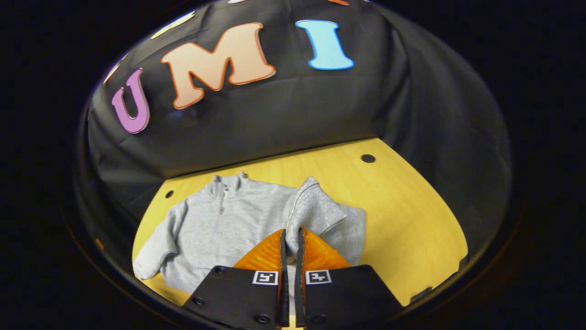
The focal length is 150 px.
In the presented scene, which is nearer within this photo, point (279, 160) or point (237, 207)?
point (237, 207)

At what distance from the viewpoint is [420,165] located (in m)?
0.636

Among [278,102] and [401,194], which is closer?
[401,194]

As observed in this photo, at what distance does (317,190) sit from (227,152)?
1.524ft

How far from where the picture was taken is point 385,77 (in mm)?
416

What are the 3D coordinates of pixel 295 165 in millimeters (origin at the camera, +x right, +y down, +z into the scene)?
(6, -12, 534)

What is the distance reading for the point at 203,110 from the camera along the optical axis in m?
0.390

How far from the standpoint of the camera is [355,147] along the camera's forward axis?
0.563 meters

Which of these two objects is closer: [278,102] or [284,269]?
[284,269]

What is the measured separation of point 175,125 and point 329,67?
0.595 metres

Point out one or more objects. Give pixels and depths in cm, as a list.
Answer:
- black cloth wall [274, 114]: 45.9 cm
- wooden table [407, 219]: 25.9 cm
- grey zip-neck sweatshirt [220, 224]: 30.1 cm

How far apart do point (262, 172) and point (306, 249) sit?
1.504ft

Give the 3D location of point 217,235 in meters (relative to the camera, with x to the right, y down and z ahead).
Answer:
(-0.176, 0.175, 0.275)

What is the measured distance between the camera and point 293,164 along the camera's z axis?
0.541 metres

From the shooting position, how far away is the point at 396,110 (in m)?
0.537

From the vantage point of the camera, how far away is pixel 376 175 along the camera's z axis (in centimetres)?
41.4

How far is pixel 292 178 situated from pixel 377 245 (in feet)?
1.101

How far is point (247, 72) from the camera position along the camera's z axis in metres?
0.339
